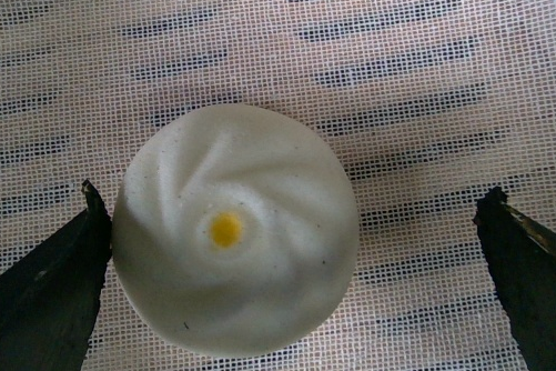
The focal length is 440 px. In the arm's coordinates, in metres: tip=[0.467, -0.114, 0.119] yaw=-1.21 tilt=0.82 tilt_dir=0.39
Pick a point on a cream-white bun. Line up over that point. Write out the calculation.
Cream-white bun: pixel (236, 224)
Spot straight below the gripper: (288, 214)
Offset right in the image ≈ -0.011 m
Offset up in the image ≈ -0.003 m
Image right, in the arm's axes = (cos(yaw), sin(yaw)) = (cos(-1.21), sin(-1.21)) = (0.353, -0.936)
Image up, in the arm's axes = (-sin(yaw), cos(yaw)) = (0.936, 0.353)
Move = offset right * image right + offset up * image up = -0.011 * (0.353, -0.936) + (-0.003) * (0.936, 0.353) = (-0.007, 0.009) m
Goal = tip + move = (0.467, -0.114) + (-0.007, 0.009) = (0.460, -0.105) m
Distance to move = sqrt((-0.007)^2 + 0.009^2) = 0.011 m
Lined up to begin with (within 0.02 m)? 0.011 < 0.02, so yes
